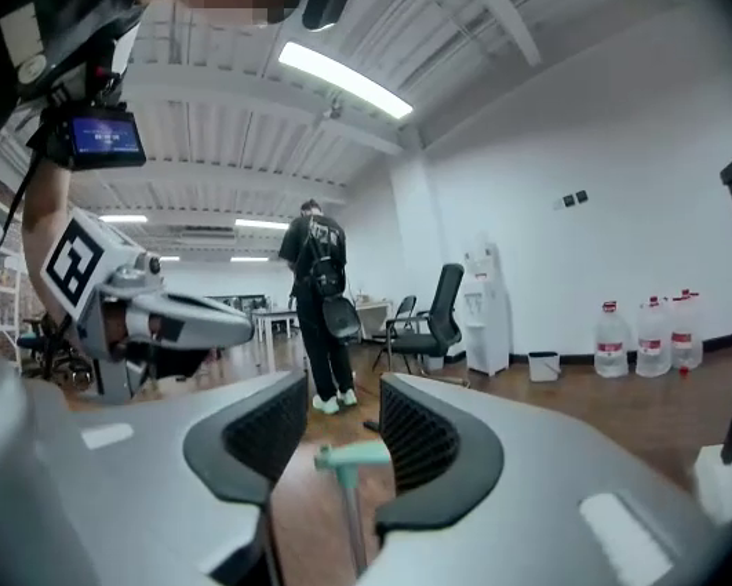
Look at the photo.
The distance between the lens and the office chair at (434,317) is 1.34 meters.
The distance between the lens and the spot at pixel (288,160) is 2.63 meters.
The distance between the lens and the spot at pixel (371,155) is 2.86 meters.
